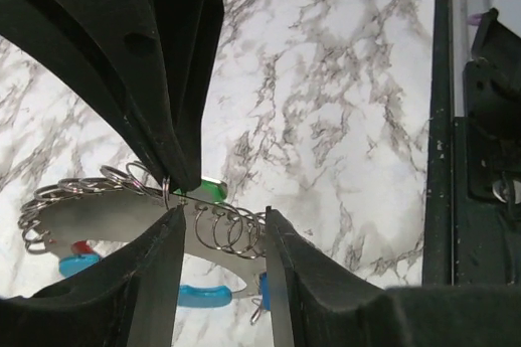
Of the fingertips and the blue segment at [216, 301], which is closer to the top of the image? The fingertips
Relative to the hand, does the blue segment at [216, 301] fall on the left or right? Left
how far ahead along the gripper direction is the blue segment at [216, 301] 23 mm
